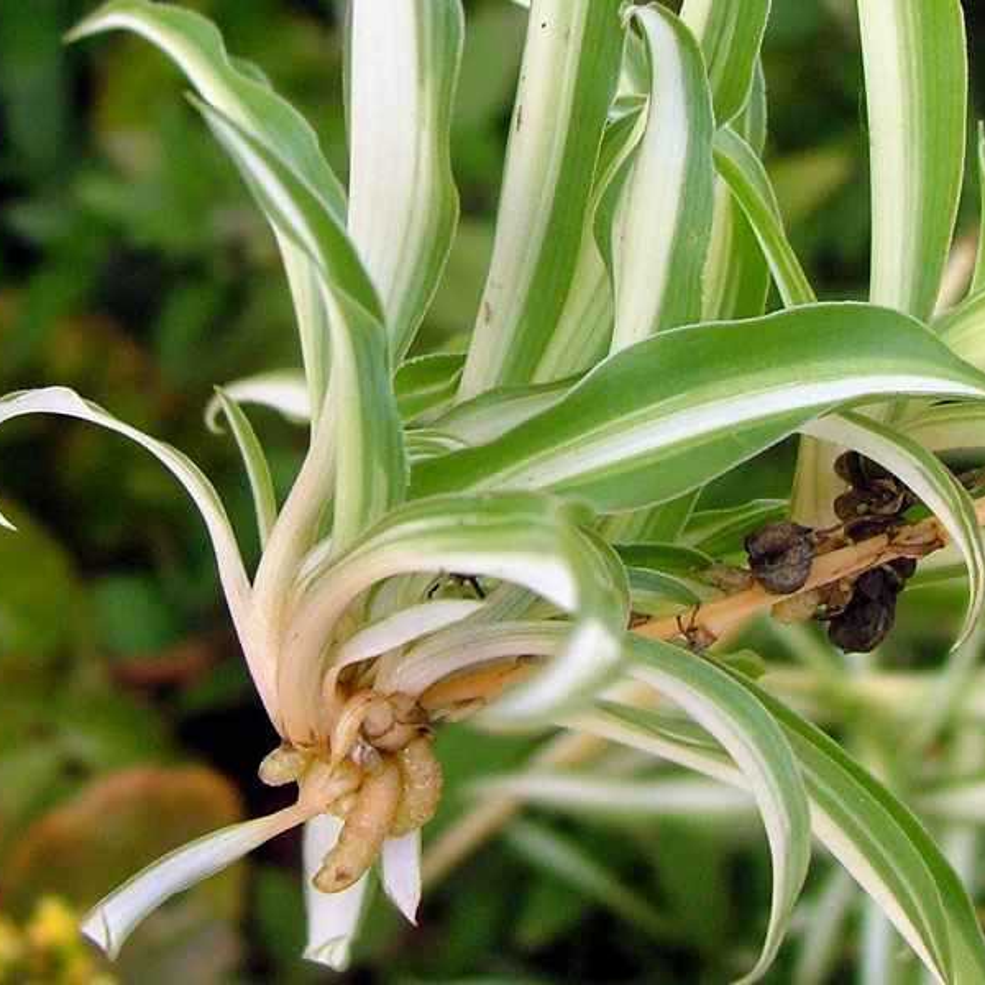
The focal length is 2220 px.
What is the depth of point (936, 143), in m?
0.288
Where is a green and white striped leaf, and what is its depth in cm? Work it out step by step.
Location: (708, 403)
Endpoints: (412, 486), (944, 348)
Span in pixels = √((944 − 412)² + (486 − 348)²) = 550 px
Real span ≈ 6.5 cm
Distance = focal length × real span ÷ span in pixels = 2220 × 6.5 ÷ 550 = 26.2 cm
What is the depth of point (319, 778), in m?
0.280
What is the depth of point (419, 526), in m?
0.255
